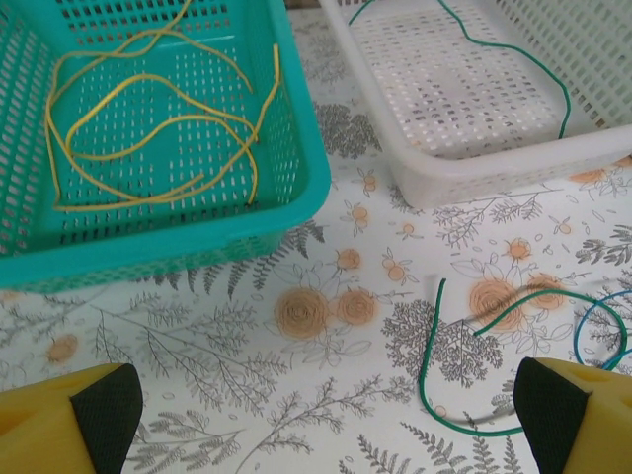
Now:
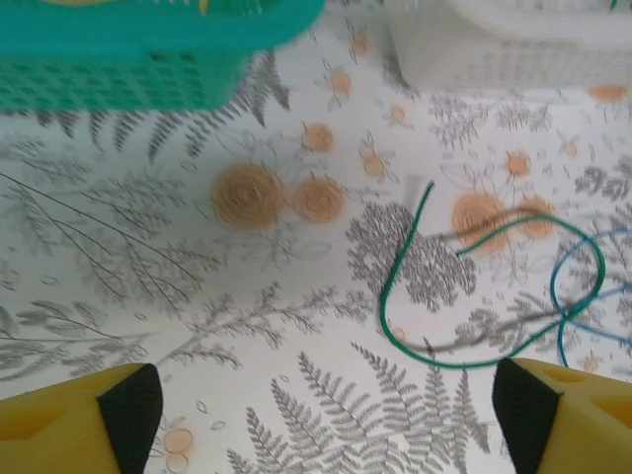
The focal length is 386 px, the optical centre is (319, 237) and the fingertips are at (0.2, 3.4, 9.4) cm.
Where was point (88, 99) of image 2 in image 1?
[187, 263]
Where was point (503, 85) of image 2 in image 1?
[490, 191]
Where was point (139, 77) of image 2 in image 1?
[223, 250]
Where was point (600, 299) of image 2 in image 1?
[628, 356]
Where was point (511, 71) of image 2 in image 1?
[487, 185]
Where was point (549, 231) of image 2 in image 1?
[561, 301]
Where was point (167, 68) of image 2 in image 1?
[241, 244]
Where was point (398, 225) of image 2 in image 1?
[424, 317]
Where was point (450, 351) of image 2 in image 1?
[490, 421]
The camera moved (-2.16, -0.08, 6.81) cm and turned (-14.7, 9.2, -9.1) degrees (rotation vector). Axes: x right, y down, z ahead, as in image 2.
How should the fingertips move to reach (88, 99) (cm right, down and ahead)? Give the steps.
Match in image 1: (187, 263)
Lens distortion: small
With the camera's turn undone = (187, 263) rotated by (14.7, -9.2, 9.1) degrees = (114, 133)
Parallax in y = 133 − 99 = 34 px
Pixels from centre = 133 − 237 = -104 px
Depth = (focal length × move down − pixels from centre × move ahead) / parallax = (386 × (-0.08) − (-104) × 6.81) / 34 = (-30.88 − (-708.24)) / 34 = 677.36 / 34 = 19.9 cm
Right of the camera ≈ -12.1 cm
Down from the camera ≈ -7.2 cm
Offset = (right, down, depth) − fingertips = (-12.1, -7.2, 19.9) − (0.2, 3.4, 9.4) = (-12.3, -10.6, 10.5) cm
Would the fingertips close on that exact spot? no
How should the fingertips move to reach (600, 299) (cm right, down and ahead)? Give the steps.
Match in image 1: (628, 356)
Lens distortion: small
With the camera's turn undone = (628, 356) rotated by (14.7, -9.2, 9.1) degrees = (513, 283)
Parallax in x = 513 − 600 = -87 px
Pixels from centre = 513 − 319 = 194 px
Depth = (focal length × move right − pixels from centre × move ahead) / parallax = (386 × (-2.16) − 194 × 6.81) / (-87) = (-833.76 − 1321.14) / (-87) = -2154.9 / (-87) = 24.8 cm
Right of the camera ≈ 18.4 cm
Down from the camera ≈ 4.0 cm
Offset = (right, down, depth) − fingertips = (18.4, 4.0, 24.8) − (0.2, 3.4, 9.4) = (18.2, 0.6, 15.4) cm
Would the fingertips close on that exact spot? no
